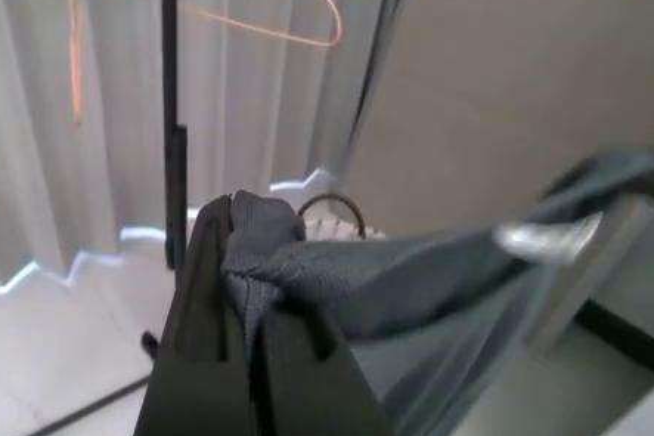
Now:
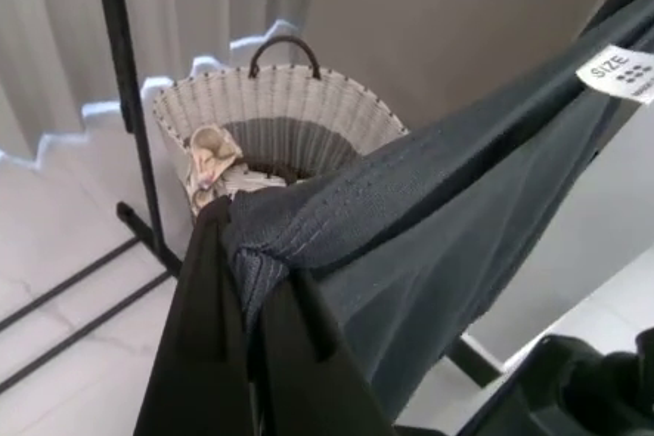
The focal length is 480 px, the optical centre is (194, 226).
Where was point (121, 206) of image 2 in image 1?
[147, 335]
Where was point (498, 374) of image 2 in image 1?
out of view
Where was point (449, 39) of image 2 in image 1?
[491, 207]
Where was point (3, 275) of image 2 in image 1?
[14, 395]
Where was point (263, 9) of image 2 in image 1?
[306, 156]
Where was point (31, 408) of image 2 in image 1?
out of view
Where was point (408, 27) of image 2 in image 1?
[449, 191]
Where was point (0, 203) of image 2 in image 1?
[25, 315]
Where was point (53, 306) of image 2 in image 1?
out of view
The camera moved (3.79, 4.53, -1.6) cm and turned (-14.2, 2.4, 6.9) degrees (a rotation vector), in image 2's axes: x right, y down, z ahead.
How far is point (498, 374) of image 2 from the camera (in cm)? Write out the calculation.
Same point in image 1: out of view, so can't triangulate
Depth ≈ 97.2 cm
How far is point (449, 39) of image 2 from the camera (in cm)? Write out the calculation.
Same point in image 1: (491, 207)
Lens distortion: small
Without the rotation = (491, 207) rotated by (14.2, -2.4, -6.9) degrees = (466, 50)
Shift in x = 466 - 449 = 17 px
Pixels from centre = 466 - 194 = 272 px
Depth = (focal length * move right - pixels from centre * move ahead) / shift = (480 * 3.79 - 272 * (-1.6)) / 17 = (1819.2 - (-435.2)) / 17 = 2254.4 / 17 = 132.6 cm
